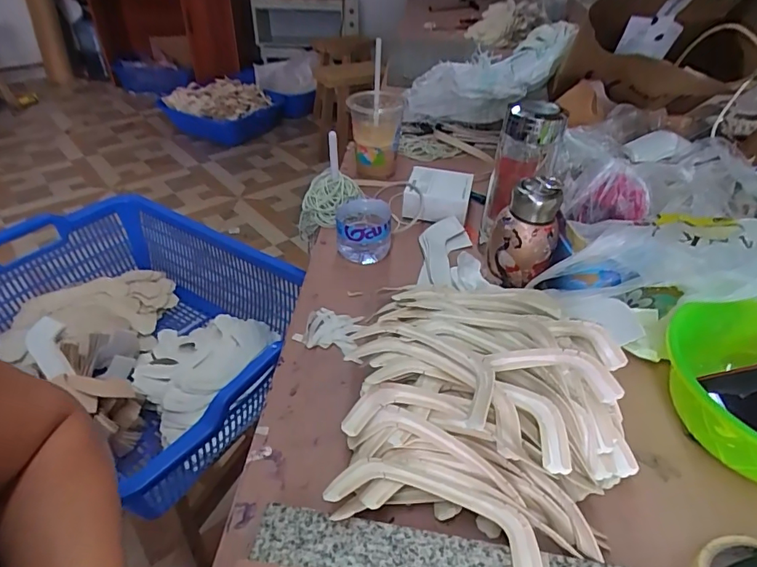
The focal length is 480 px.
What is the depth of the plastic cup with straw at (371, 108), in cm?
74.7
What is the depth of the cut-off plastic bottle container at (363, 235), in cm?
62.4
